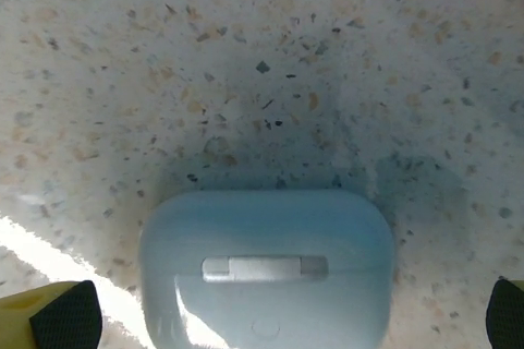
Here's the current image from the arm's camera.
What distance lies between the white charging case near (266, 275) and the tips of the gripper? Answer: 0.8 centimetres
